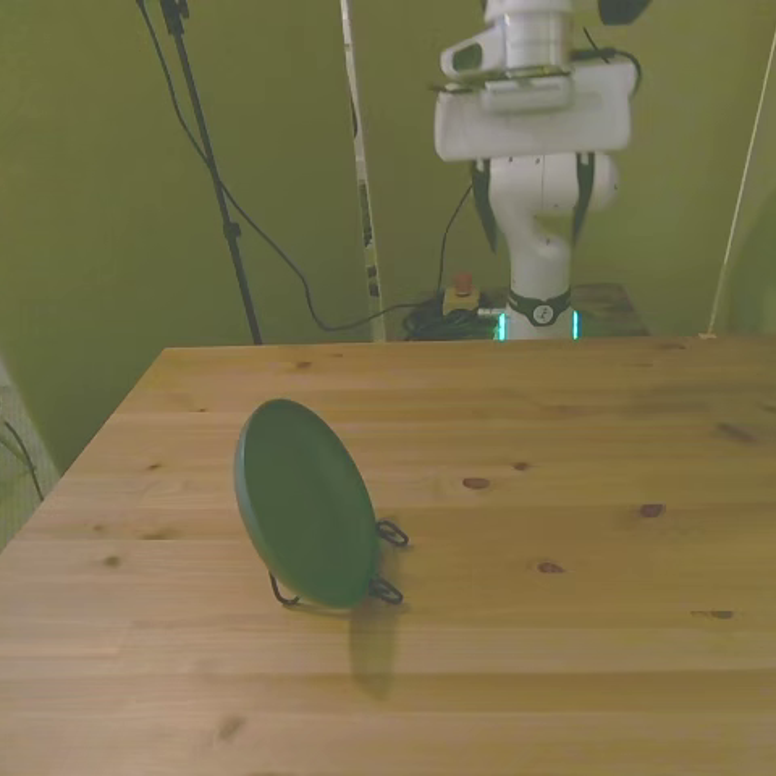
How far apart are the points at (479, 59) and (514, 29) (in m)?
0.042
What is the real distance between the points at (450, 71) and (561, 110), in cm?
11.7
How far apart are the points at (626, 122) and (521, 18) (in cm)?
13.9
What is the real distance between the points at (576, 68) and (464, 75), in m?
0.109
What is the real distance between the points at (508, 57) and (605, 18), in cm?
14.6
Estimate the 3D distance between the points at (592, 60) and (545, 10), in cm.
7.0
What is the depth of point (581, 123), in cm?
62.3
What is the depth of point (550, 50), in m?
0.585
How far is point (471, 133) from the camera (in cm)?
64.6
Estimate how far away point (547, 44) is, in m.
0.582
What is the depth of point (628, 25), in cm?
66.6
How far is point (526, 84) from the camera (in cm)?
60.8
